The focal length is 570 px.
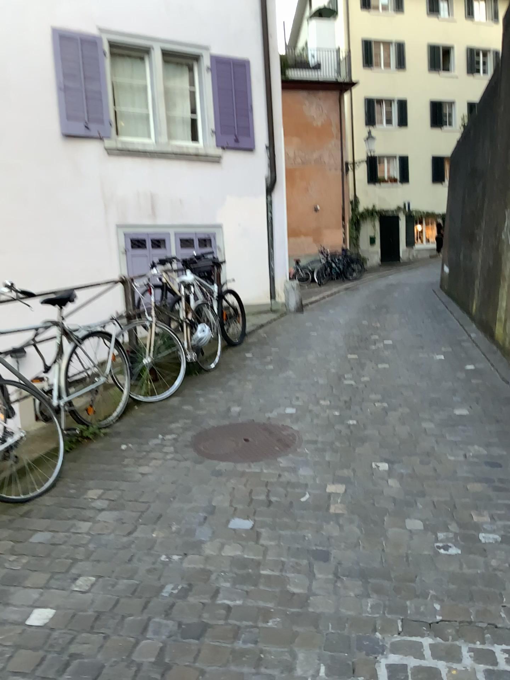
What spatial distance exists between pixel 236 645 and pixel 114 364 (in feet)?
8.79

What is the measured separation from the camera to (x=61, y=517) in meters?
2.73

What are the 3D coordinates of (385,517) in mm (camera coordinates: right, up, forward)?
(606, -857, 2611)

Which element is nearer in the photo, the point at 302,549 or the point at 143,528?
the point at 302,549

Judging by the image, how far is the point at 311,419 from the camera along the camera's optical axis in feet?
13.1

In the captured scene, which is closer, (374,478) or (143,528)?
(143,528)

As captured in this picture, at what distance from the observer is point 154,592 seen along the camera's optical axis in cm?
214

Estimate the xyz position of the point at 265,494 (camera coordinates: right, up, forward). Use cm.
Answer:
(6, -83, 290)

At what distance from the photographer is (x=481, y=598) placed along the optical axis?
204cm

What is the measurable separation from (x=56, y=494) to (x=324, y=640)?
1705 mm

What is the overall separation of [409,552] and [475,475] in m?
0.87

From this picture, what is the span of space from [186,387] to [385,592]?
3.04 meters

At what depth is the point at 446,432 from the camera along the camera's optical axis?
361 centimetres

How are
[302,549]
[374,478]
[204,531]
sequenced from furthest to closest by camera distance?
[374,478]
[204,531]
[302,549]

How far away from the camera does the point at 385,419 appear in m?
3.90

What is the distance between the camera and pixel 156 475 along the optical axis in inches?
126

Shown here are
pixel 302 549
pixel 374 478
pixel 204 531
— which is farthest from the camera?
pixel 374 478

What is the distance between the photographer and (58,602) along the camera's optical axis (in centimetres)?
211

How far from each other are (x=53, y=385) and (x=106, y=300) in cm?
90

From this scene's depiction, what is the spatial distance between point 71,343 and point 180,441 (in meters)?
0.98

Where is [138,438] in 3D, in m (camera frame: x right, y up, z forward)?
(-0.77, -0.71, 3.78)

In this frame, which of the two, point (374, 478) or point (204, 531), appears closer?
point (204, 531)

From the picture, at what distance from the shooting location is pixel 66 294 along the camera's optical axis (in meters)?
3.74
